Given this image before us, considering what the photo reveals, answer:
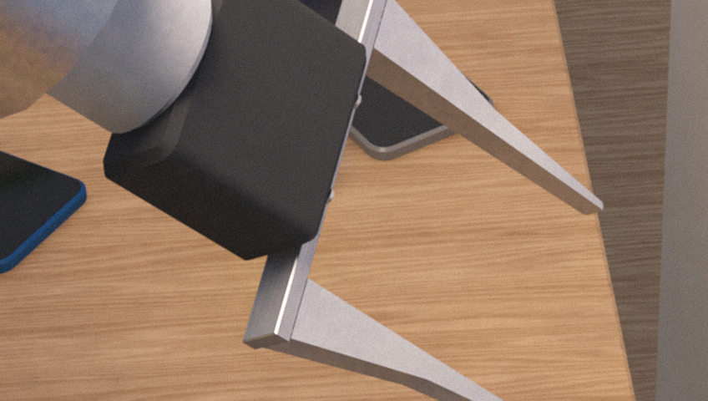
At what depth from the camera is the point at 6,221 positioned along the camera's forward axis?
118.3cm

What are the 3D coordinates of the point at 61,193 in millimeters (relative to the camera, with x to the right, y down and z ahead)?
(-142, -3, 1199)

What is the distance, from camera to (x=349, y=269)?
45.53 inches

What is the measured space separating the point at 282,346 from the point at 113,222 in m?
0.454

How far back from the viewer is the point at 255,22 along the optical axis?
74.1 cm

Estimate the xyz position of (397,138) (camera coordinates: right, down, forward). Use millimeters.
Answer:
(22, -31, 1221)

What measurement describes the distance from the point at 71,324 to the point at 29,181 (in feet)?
0.335

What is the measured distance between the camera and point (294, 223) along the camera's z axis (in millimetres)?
737

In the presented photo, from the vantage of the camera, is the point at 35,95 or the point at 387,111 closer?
the point at 35,95

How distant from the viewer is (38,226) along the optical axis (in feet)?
3.868

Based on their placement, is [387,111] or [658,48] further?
[658,48]

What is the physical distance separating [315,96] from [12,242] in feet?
1.474

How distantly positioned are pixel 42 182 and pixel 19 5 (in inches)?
21.26

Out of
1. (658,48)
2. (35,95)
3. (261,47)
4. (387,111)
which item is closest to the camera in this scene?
(35,95)

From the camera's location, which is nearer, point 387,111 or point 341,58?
point 341,58

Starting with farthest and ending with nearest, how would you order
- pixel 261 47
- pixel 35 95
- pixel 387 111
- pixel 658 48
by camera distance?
pixel 658 48 > pixel 387 111 > pixel 261 47 > pixel 35 95

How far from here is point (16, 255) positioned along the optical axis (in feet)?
3.823

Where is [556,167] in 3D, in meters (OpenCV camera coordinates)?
(0.068, -0.011, 0.832)

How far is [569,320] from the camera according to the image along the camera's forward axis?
3.678ft

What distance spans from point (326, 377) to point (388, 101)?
19.7 centimetres

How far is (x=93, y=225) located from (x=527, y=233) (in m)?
0.209

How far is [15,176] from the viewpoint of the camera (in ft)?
3.972

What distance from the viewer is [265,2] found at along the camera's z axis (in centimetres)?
74.5
